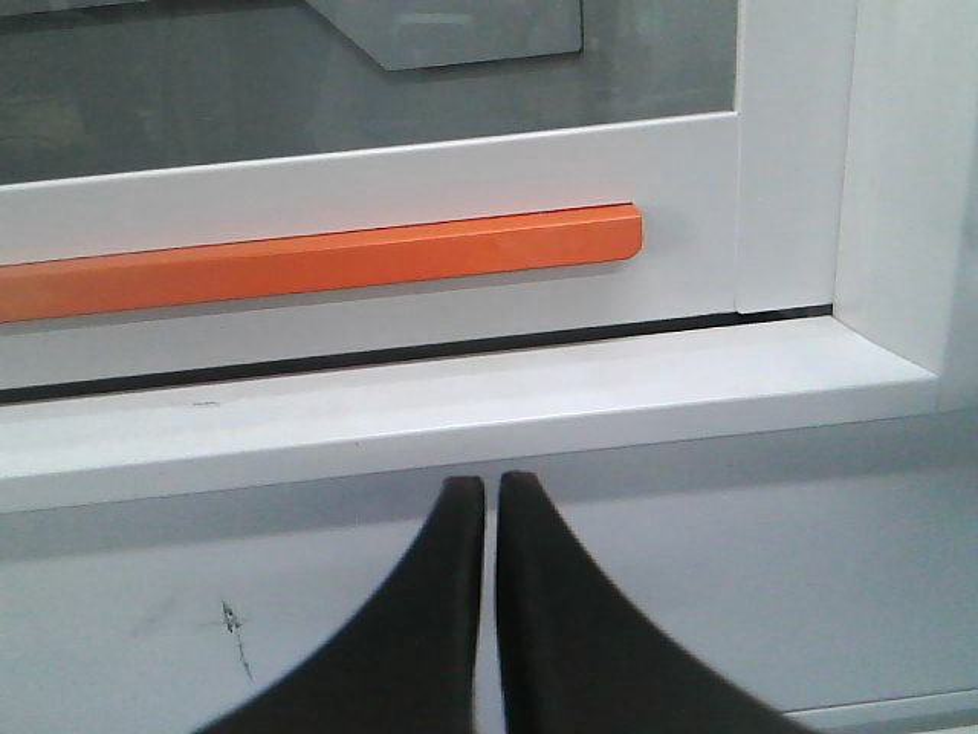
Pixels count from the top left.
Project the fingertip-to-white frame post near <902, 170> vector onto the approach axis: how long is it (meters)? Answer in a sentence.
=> Depth-wise, along the approach, the white frame post near <902, 170> lies in front of the fingers by 0.250 metres.
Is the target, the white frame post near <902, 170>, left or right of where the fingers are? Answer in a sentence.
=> Measured against the claw, the white frame post near <902, 170> lies right.
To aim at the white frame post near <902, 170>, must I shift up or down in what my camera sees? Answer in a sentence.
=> To be aimed dead at the white frame post near <902, 170>, I should move in my camera view up.
